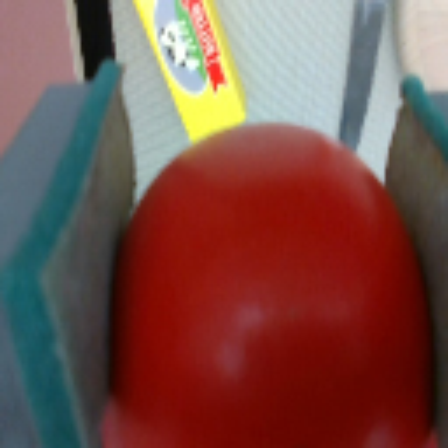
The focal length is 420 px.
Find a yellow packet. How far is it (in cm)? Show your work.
Location: (187, 36)
Edge pixels: (163, 72), (228, 46)
Apparent span = √((228 − 163)² + (72 − 46)²) = 70 px
Real span ≈ 3.8 cm
Distance from the camera = focal length × real span ÷ apparent span = 420 × 3.8 ÷ 70 = 22.8 cm
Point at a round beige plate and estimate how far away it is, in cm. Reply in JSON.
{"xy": [425, 47], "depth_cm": 22.5}
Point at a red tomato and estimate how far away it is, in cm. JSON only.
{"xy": [271, 292], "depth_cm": 5.7}
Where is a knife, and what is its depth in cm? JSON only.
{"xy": [369, 15], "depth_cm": 23.0}
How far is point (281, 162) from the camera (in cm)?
6.6
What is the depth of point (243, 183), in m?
0.063
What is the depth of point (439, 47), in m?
0.226
